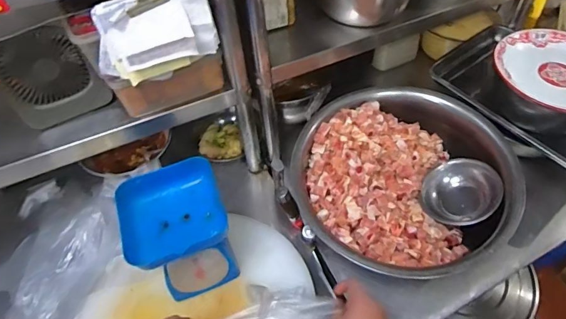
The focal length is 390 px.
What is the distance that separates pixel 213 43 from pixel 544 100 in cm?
69.4

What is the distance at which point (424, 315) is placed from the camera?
2.400 feet

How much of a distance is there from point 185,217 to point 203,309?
7.59 inches

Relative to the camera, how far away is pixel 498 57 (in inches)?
33.70

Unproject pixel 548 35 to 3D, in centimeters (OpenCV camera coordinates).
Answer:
(65.1, -30.4, 88.6)

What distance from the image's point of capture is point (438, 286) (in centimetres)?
75.1

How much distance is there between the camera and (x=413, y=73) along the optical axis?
1.172 meters

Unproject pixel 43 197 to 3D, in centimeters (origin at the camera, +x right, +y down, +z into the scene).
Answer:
(-54.0, 8.3, 95.9)

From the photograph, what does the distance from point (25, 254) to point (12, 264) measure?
2.9cm

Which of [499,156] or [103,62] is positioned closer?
[103,62]

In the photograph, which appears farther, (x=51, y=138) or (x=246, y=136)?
(x=246, y=136)

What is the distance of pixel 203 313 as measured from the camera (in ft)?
2.400

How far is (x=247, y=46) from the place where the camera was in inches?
28.52

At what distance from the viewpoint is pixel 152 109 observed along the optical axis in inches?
29.29

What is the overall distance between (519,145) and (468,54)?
29.3 centimetres

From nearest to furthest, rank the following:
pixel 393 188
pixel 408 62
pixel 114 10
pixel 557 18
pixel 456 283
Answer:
pixel 114 10 < pixel 456 283 < pixel 393 188 < pixel 408 62 < pixel 557 18

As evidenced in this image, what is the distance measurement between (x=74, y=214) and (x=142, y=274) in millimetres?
261

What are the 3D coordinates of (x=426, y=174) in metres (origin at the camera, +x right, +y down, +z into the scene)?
(0.336, 0.035, 0.884)

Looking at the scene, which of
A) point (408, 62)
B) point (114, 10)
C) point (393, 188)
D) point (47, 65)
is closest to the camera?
point (114, 10)

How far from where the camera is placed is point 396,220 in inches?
29.48

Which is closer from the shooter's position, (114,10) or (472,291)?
(114,10)

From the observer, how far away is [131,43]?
593 millimetres

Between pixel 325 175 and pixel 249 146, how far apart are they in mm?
215
